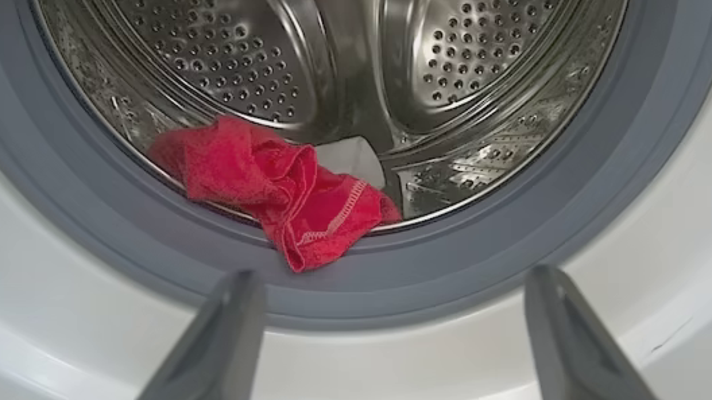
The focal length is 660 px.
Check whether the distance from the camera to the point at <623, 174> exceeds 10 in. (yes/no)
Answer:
yes
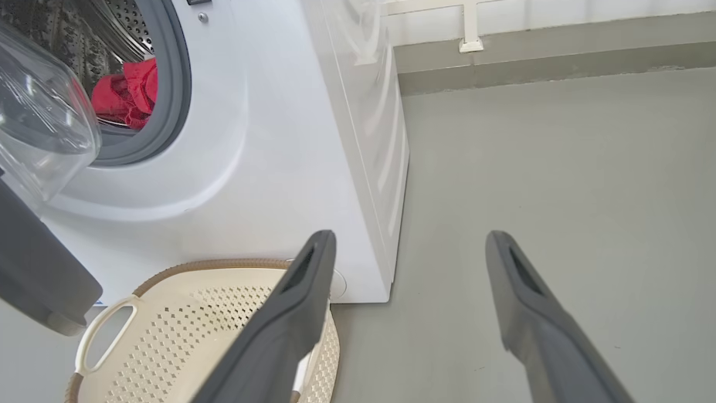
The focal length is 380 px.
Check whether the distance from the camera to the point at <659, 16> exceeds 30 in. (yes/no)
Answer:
yes
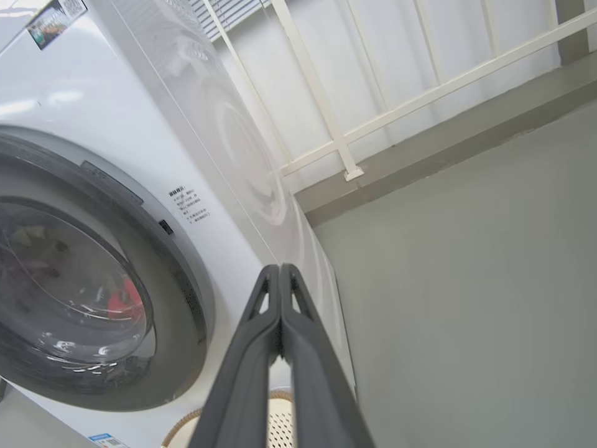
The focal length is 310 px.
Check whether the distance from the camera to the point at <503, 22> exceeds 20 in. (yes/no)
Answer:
yes
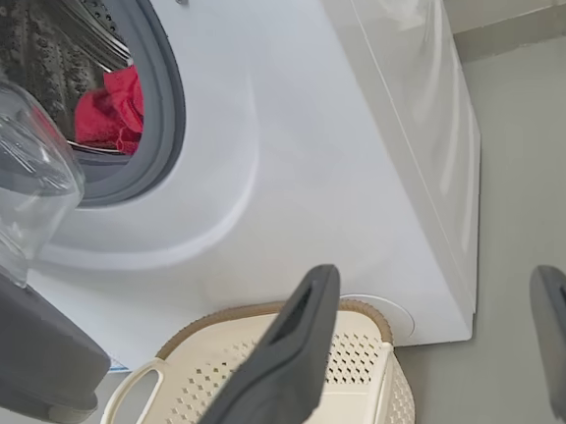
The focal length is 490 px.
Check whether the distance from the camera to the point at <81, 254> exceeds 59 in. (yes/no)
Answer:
no
